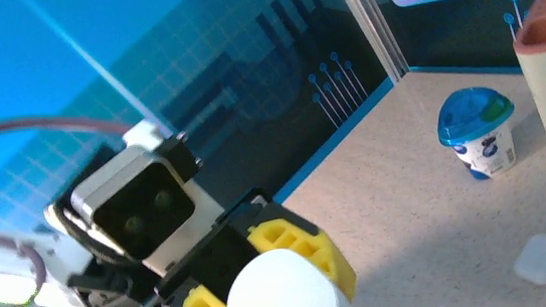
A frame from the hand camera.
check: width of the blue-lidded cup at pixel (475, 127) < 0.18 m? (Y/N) Y
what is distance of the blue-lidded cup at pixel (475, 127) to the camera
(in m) 0.506
